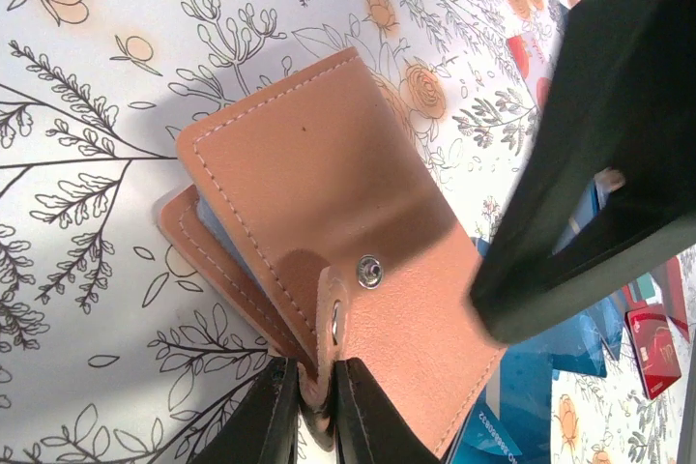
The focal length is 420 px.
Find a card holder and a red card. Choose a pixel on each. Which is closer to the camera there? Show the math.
Card holder: at (315, 186), depth ≈ 10.2 cm
Red card: at (651, 335), depth ≈ 28.4 cm
Compare the depths: 10.2 < 28.4
Closer: card holder
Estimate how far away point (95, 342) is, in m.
0.08
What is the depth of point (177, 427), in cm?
9.0
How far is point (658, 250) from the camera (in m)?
0.10
